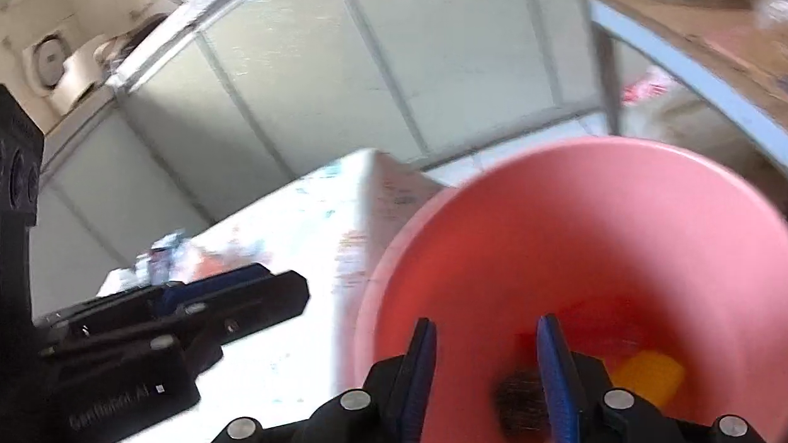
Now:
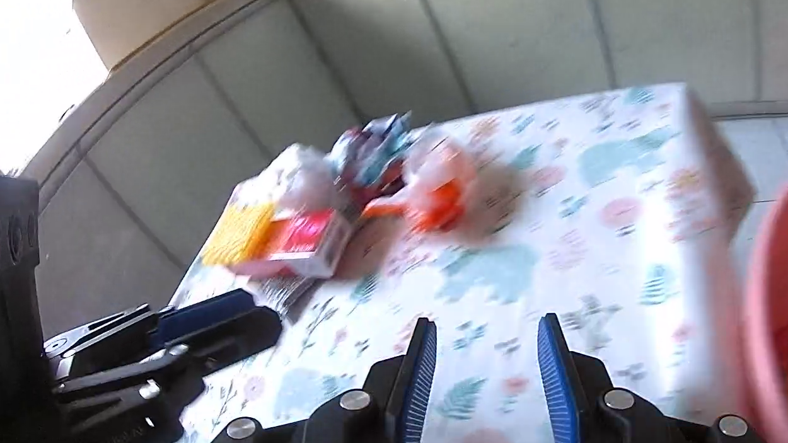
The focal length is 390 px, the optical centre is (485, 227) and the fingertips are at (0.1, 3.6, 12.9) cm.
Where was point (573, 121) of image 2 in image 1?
[290, 205]
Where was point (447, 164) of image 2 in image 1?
[198, 268]
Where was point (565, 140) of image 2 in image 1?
[282, 225]
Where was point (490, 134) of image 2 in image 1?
[239, 229]
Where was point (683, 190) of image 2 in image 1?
[343, 251]
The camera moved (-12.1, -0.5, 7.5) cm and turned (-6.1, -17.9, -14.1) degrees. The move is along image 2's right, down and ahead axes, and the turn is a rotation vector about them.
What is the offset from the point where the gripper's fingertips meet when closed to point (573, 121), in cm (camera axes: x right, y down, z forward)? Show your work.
In image 1: (290, 205)
Lens distortion: too large to triangulate
Depth ≈ 27.0 cm
Right of the camera ≈ 6.4 cm
Down from the camera ≈ -7.7 cm
Offset = (right, down, depth) - fingertips = (6.4, -7.7, 27.0) - (0.1, 3.6, 12.9) = (6.3, -11.3, 14.1) cm
If I closed now, would that point be between the fingertips? no
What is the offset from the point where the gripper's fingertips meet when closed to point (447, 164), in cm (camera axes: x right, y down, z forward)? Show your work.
In image 1: (198, 268)
Lens distortion: too large to triangulate
Depth ≈ 23.8 cm
Right of the camera = (x - centre x) · depth / focal length = (447 - 485) · 23.8 / 390 = -2.3 cm
Down from the camera = (y - centre y) · depth / focal length = (164 - 227) · 23.8 / 390 = -3.8 cm
Offset = (right, down, depth) - fingertips = (-2.3, -3.8, 23.8) - (0.1, 3.6, 12.9) = (-2.4, -7.4, 10.9) cm
If I closed now, would that point be between the fingertips? no
